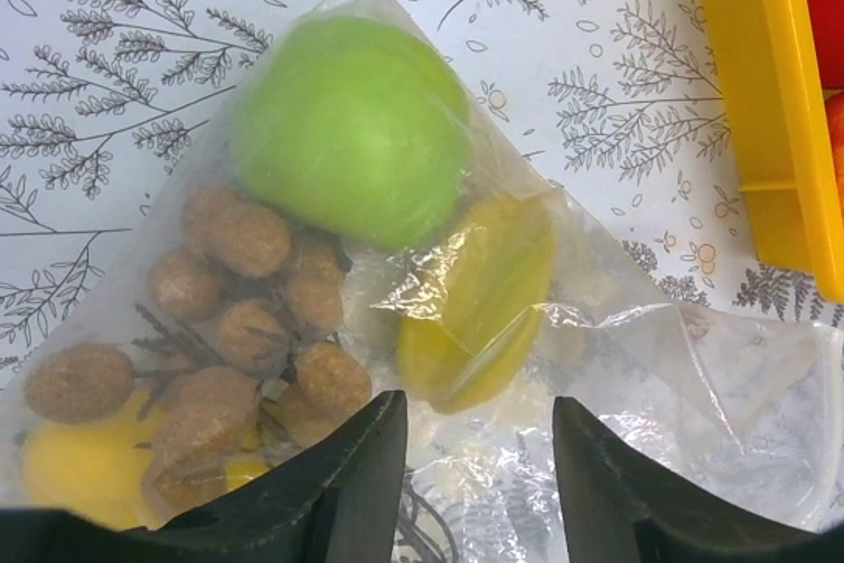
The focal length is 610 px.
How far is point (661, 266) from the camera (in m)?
0.315
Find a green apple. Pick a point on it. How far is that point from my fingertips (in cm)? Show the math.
Where the fingertips would meet: pixel (478, 407), depth ≈ 14.9 cm
Green apple: pixel (348, 134), depth ≈ 18.1 cm
Ahead = object depth - fingertip depth = 18.1 - 14.9 = 3.2 cm
Right of the fingertips ≈ -3.9 cm
Down from the fingertips ≈ -7.7 cm
Total distance = sqrt(ahead^2 + right^2 + down^2) = sqrt(3.2^2 + (-3.9)^2 + (-7.7)^2) = 9.2 cm
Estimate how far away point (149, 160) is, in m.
0.227
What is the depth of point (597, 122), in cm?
28.8
